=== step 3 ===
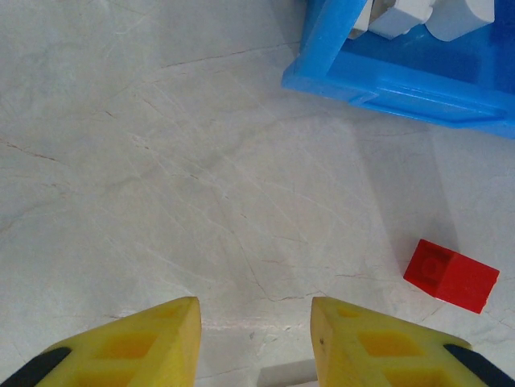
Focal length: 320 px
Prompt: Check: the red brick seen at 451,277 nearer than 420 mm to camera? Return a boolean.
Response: true

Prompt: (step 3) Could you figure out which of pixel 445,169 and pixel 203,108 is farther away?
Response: pixel 445,169

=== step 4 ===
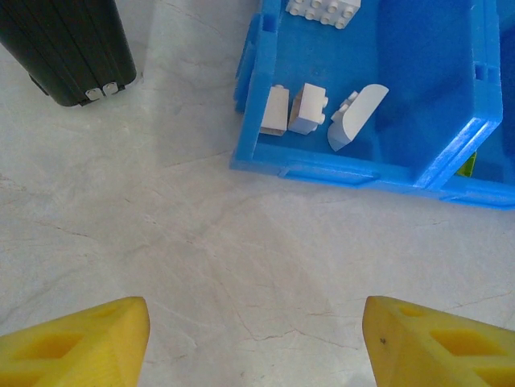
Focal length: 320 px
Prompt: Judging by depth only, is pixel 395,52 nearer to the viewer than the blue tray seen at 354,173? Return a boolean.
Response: false

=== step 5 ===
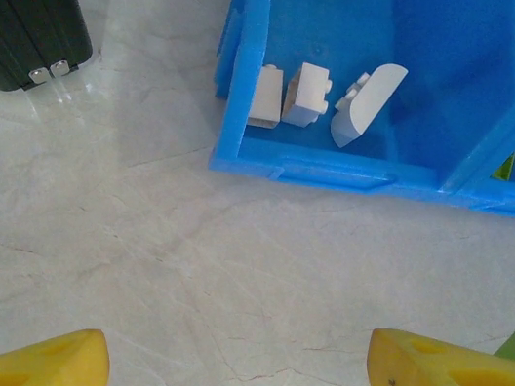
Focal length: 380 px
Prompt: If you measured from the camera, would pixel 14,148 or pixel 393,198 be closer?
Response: pixel 14,148

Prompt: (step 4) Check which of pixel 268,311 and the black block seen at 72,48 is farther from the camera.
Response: pixel 268,311

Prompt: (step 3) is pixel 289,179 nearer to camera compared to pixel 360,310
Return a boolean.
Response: false

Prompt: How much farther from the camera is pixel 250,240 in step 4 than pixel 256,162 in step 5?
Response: 52 mm

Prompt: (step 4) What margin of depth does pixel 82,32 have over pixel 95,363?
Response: 113 mm

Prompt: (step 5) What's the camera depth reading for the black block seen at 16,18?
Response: 175 mm

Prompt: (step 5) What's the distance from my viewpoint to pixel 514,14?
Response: 209 mm

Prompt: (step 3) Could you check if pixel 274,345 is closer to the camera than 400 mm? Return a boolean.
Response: true

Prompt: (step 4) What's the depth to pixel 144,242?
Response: 252 mm

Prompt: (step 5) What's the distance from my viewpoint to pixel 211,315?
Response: 251 mm

